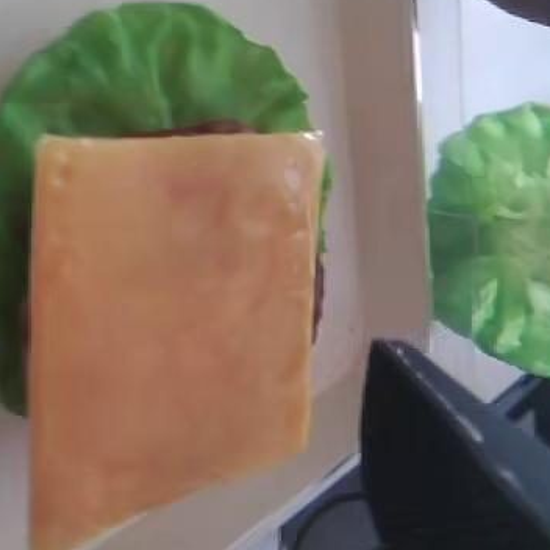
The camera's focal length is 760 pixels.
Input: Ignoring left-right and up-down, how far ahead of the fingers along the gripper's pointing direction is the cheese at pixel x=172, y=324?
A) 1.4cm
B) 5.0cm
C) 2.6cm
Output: B
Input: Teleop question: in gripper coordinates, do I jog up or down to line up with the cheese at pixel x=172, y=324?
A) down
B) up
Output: A
